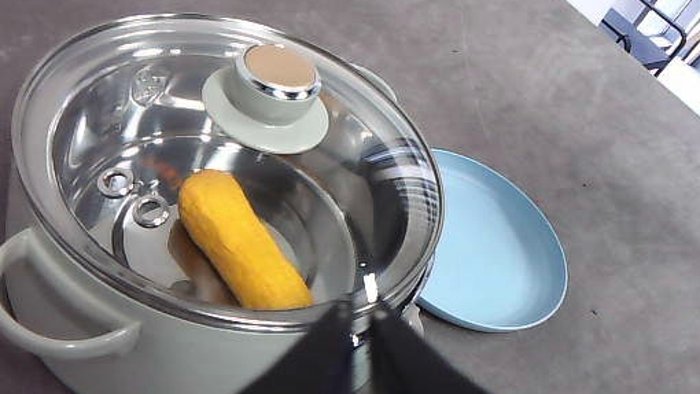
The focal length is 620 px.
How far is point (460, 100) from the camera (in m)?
0.735
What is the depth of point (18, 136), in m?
0.305
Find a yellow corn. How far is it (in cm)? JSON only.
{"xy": [243, 240], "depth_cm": 37.1}
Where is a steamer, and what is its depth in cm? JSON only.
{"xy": [188, 256], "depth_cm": 40.2}
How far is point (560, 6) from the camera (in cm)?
105.2
